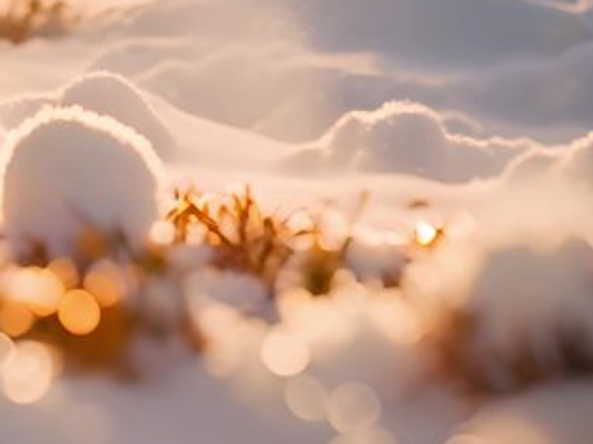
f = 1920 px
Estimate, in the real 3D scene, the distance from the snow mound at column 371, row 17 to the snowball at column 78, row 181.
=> 156.0 cm
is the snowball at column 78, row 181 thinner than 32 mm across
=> no
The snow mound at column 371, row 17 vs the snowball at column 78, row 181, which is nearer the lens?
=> the snowball
